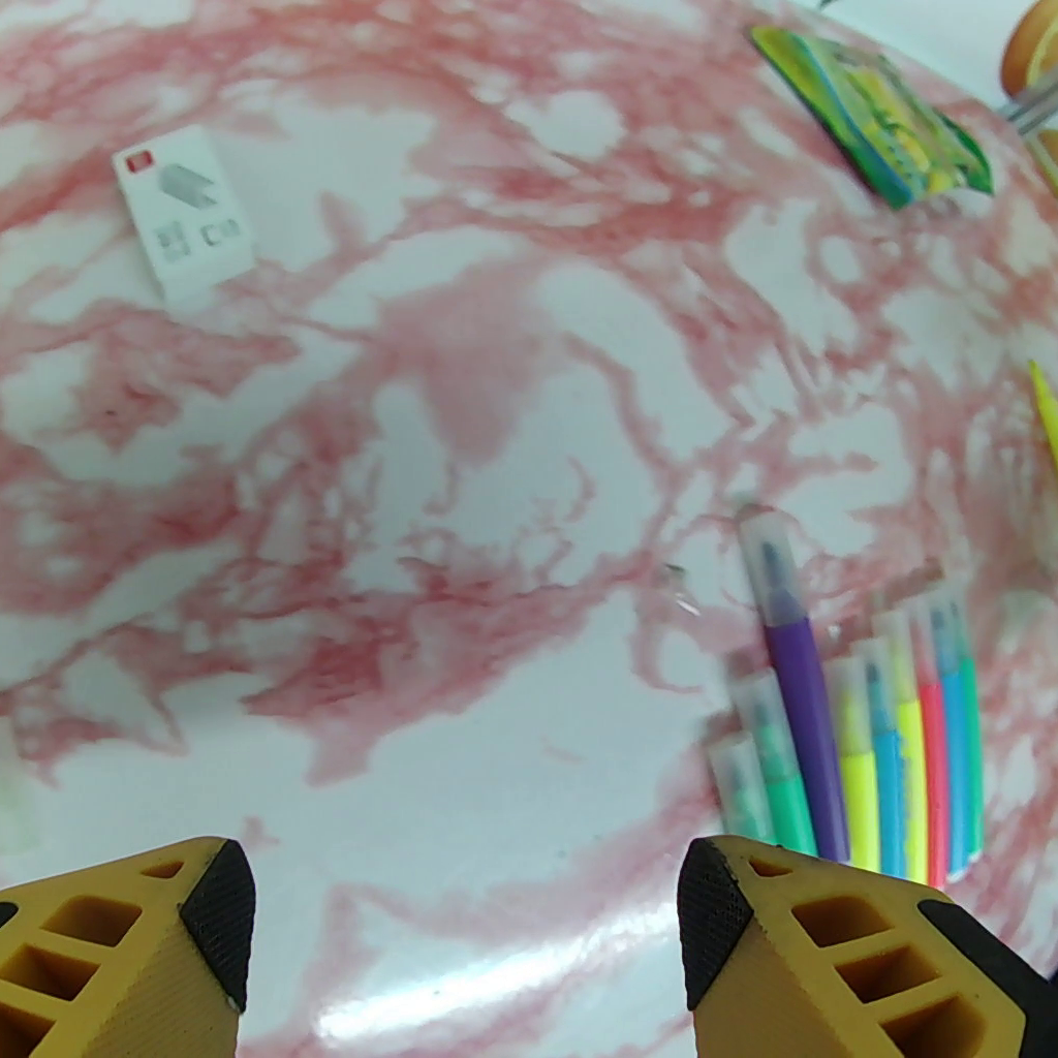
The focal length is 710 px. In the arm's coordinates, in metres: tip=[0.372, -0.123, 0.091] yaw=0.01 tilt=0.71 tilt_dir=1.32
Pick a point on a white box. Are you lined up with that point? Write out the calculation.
White box: at (183, 213)
Going straight down, the gripper lands at: (353, 777)
Error right in the picture ≈ -0.056 m
Error up in the picture ≈ 0.152 m
Picture right, in the arm's axes = (cos(yaw), sin(yaw)) = (cos(0.01), sin(0.01)) = (1.000, 0.010)
Picture up, in the arm's axes = (-sin(yaw), cos(yaw)) = (-0.010, 1.000)
Move = error right · picture right + error up · picture up = -0.056 · (1.000, 0.010) + 0.152 · (-0.010, 1.000) = (-0.058, 0.151) m
Target = tip + move = (0.372, -0.123) + (-0.058, 0.151) = (0.314, 0.028) m
Distance to move = √((-0.058)² + 0.151²) = 0.162 m
Lined up (within 0.02 m)? 0.162 ≥ 0.02, so no
